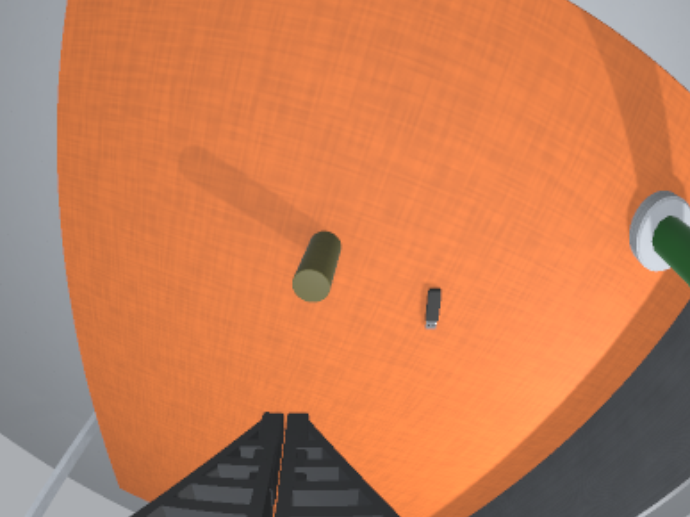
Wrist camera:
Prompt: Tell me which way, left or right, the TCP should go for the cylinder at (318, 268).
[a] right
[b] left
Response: a

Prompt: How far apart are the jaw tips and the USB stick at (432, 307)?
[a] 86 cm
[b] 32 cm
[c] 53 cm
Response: b

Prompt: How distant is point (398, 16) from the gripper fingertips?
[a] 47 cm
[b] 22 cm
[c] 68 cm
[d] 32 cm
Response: d

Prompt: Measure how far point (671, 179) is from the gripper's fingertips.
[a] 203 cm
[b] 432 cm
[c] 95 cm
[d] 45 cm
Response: d

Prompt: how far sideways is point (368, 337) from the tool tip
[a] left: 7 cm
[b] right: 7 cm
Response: b

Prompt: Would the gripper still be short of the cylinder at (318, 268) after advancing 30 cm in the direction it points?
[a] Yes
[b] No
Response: b

